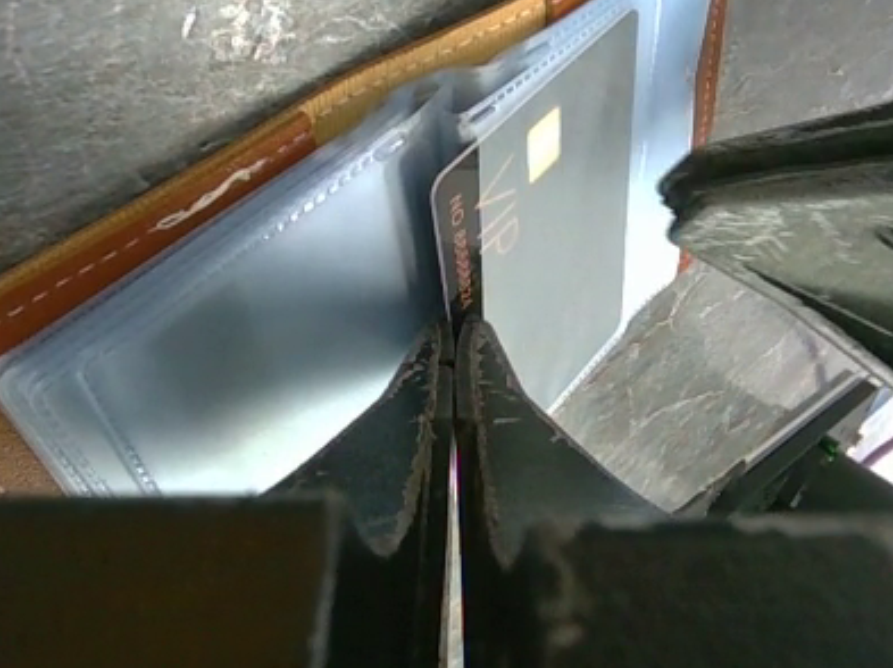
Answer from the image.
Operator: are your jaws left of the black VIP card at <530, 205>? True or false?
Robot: true
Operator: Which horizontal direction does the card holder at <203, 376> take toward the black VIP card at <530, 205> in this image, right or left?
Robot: right
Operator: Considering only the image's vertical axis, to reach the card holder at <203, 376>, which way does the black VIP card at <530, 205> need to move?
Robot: down
